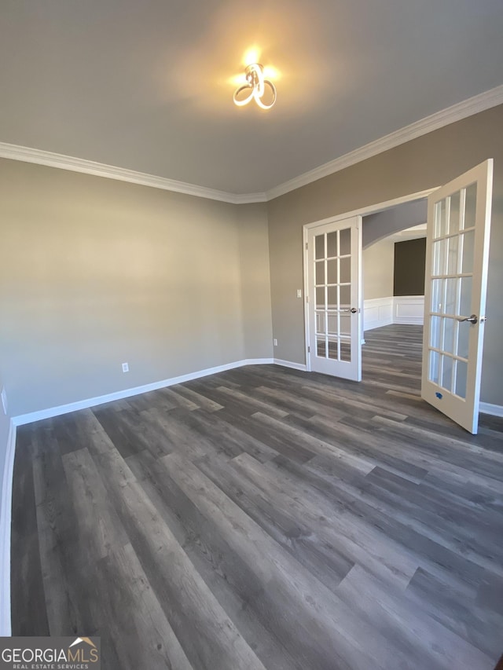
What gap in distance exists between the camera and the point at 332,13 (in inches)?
61.6

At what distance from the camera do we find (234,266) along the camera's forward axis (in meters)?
4.53

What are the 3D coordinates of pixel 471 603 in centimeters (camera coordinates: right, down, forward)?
(88, 108, 110)

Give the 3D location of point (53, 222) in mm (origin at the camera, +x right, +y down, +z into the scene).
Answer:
(-2139, -1212, 2957)

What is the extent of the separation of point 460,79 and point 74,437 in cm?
446

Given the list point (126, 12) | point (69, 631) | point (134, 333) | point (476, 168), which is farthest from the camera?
point (134, 333)

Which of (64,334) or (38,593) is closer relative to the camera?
(38,593)

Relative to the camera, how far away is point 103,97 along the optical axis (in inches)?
83.4

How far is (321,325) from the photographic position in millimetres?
4160

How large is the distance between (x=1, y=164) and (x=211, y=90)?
87.6 inches

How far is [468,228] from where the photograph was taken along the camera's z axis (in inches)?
89.7

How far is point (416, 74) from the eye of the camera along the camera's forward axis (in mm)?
2059

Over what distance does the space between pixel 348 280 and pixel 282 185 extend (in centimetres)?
170

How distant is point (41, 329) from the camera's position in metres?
2.97

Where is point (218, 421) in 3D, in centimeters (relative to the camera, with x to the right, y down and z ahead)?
(-34, 88, 278)

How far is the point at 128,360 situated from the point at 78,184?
212cm

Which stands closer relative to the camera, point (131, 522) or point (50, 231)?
point (131, 522)

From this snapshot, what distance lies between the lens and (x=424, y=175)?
9.03 feet

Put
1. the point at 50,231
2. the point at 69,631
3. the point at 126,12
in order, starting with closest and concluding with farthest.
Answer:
the point at 69,631 < the point at 126,12 < the point at 50,231

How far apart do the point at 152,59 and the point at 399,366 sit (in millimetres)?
4503

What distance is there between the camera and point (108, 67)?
6.09 ft

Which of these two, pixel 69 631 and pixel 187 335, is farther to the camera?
pixel 187 335

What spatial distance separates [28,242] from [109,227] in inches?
32.7
